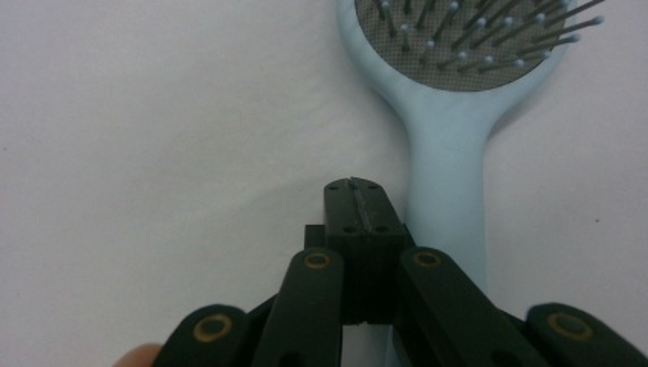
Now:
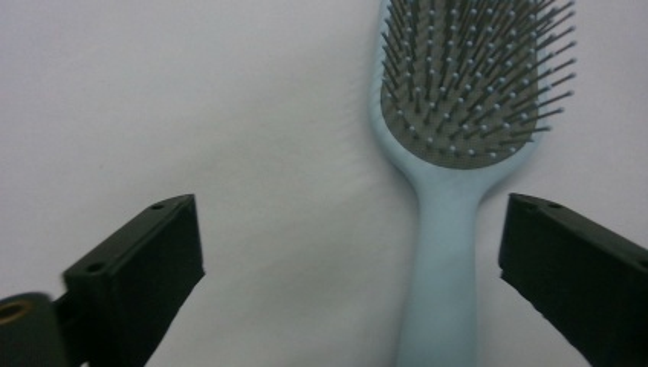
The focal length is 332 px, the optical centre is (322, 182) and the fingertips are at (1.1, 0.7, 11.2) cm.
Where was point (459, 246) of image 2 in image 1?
[463, 194]
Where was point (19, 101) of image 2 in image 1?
out of view
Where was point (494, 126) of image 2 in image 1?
[510, 28]
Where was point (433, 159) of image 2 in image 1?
[430, 81]
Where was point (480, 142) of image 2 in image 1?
[492, 53]
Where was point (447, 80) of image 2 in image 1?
out of view
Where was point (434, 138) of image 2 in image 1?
[431, 49]
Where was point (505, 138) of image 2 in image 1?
[525, 45]
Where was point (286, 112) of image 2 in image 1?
[236, 47]
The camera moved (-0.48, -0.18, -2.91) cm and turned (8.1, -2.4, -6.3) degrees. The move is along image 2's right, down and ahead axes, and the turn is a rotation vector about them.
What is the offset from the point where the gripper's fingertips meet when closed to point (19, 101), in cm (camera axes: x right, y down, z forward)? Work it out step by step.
Match in image 1: out of view, so can't triangulate
Depth by eye ≈ 17.5 cm
Right of the camera ≈ -16.2 cm
Down from the camera ≈ -4.3 cm
Offset = (right, down, depth) - fingertips = (-16.2, -4.3, 17.5) - (1.1, 0.7, 11.2) = (-17.3, -5.0, 6.3) cm
Between the fingers? no
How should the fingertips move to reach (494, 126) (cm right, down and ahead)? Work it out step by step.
Match in image 1: (510, 28)
Lens distortion: small
Without the rotation = (510, 28) rotated by (-8.1, 2.4, 6.3) degrees = (532, 100)
Disparity in x = 532 - 494 = 38 px
Pixels from centre = 532 - 322 = 210 px
Depth = (focal length * move right - pixels from centre * move ahead) / disparity = (332 * (-0.48) - 210 * (-2.91)) / 38 = (-159.36 - (-611.1)) / 38 = 451.74 / 38 = 11.9 cm
Right of the camera = (x - centre x) * depth / focal length = (494 - 322) * 11.9 / 332 = 6.2 cm
Down from the camera = (y - centre y) * depth / focal length = (126 - 182) * 11.9 / 332 = -2.0 cm
Offset = (right, down, depth) - fingertips = (6.2, -2.0, 11.9) - (1.1, 0.7, 11.2) = (5.1, -2.7, 0.7) cm
Between the fingers? no
